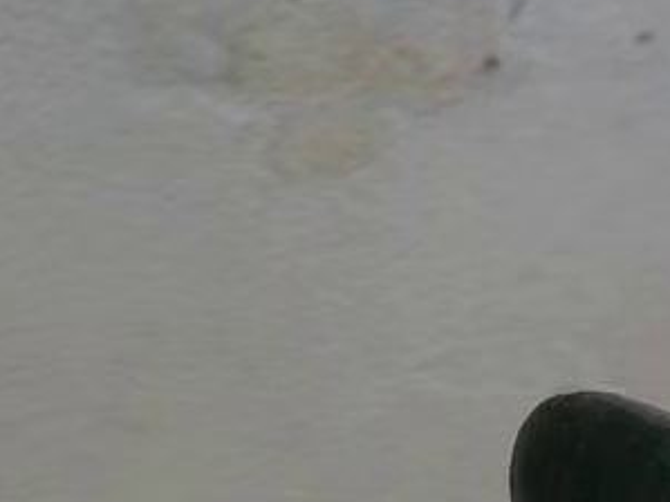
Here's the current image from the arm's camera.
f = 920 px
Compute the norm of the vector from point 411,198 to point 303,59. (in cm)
~6.2 cm
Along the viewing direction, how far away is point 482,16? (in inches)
It's about 11.4 in away.
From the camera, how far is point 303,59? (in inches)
I'd say 10.7 in.
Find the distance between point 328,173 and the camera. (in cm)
29.2 cm.
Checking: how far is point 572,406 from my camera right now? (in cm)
About 10.2 cm.
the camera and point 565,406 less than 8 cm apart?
nope
